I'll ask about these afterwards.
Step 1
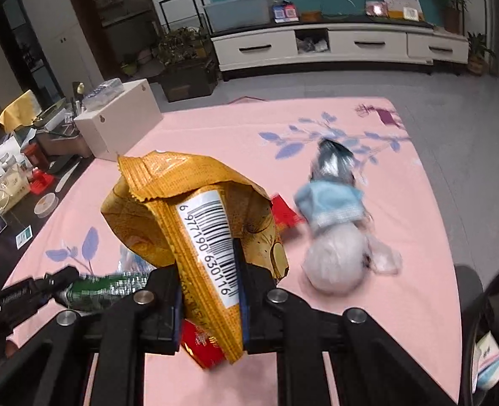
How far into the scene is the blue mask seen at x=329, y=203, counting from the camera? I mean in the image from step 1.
27.9 cm
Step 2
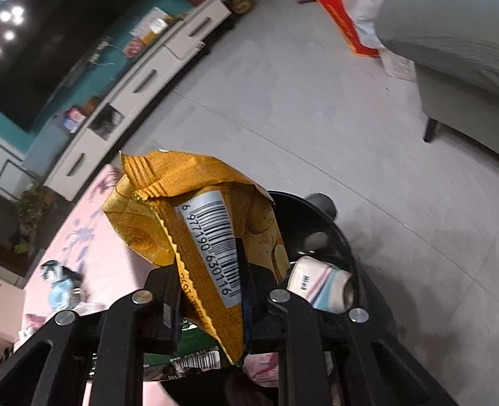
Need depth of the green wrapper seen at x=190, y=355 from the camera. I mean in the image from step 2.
14.3 cm
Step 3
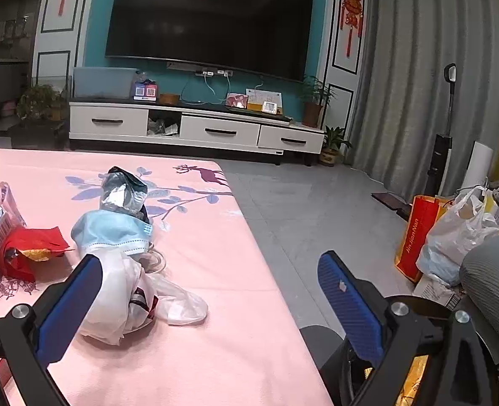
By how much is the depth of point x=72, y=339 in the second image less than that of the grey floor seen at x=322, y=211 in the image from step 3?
141.3 cm
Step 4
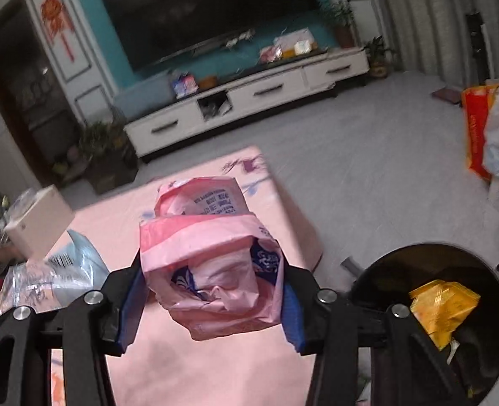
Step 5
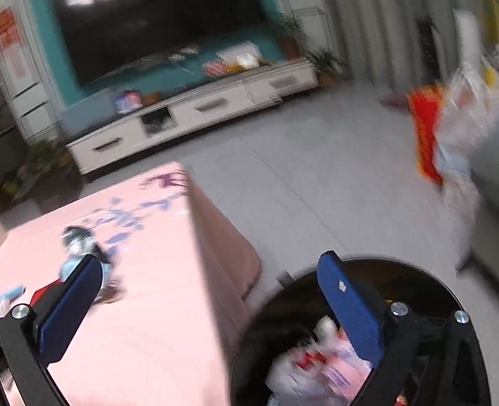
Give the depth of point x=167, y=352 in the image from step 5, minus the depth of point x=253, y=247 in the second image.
8.1 cm
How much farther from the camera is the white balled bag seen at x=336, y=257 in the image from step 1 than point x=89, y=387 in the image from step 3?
10.4 cm
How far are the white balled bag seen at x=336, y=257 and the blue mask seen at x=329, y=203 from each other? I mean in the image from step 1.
7.9 cm
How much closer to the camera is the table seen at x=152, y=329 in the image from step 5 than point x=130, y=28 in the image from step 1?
222.8 cm
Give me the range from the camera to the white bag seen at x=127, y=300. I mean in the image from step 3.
14.0 cm
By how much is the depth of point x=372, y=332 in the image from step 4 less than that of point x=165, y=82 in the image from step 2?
164.0 cm
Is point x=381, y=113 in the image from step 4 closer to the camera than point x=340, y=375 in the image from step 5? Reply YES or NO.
NO
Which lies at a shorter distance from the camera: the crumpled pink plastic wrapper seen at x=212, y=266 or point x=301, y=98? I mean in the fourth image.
The crumpled pink plastic wrapper seen at x=212, y=266
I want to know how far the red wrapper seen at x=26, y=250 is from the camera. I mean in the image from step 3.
15.0 cm
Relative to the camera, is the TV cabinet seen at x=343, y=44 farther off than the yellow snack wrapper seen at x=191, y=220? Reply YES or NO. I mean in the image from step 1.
YES
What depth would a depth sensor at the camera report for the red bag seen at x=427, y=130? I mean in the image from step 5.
81.0 cm
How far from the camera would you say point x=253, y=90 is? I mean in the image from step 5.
184.8 cm
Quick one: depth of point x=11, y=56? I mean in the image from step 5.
122.0 cm
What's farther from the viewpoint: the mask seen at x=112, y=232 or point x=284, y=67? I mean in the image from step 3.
Point x=284, y=67
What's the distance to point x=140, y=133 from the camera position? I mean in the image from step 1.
55.5 cm
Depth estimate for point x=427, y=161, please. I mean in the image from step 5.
88.0 cm
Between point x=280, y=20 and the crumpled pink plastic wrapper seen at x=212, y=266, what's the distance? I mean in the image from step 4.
224.5 cm
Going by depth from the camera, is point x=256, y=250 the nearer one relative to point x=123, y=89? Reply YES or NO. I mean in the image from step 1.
YES
